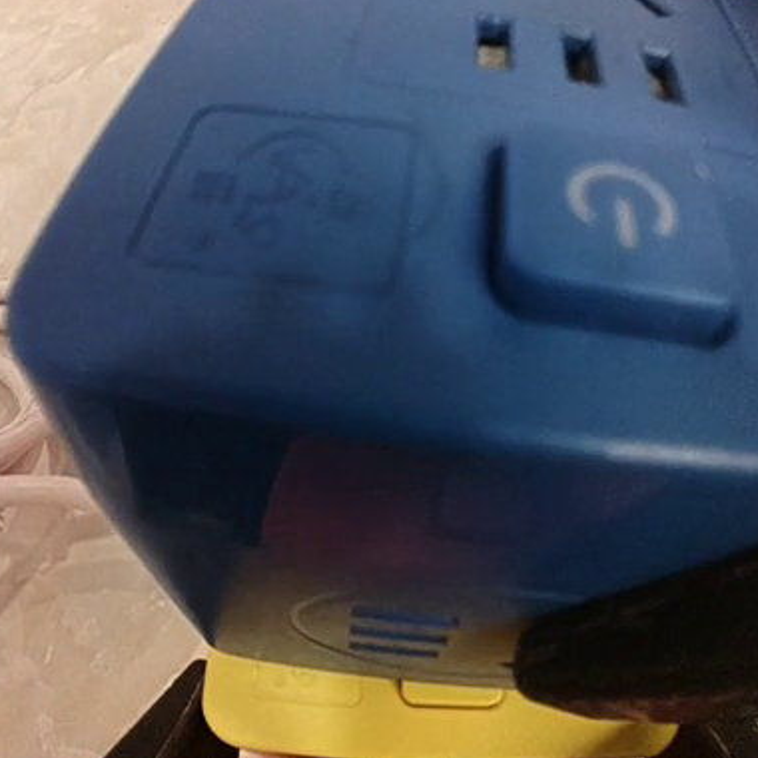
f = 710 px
Loading items starting from the right side of the image, is the yellow block at column 268, row 709 loaded before or after the blue block at column 497, row 276? Answer: after
If rows were numbered upward starting from the bottom edge, which of the yellow block at column 268, row 709 or the blue block at column 497, row 276 would be in a higher-numbered row? Answer: the blue block
If the arm swaps the places of the yellow block at column 268, row 709 and the blue block at column 497, row 276, which way does the blue block at column 497, row 276 travel in the image, left or right? Answer: left
Does `assert z(the blue block at column 497, row 276) <= z(the yellow block at column 268, row 709)` pass, with z the distance along the camera's optical axis? Answer: yes
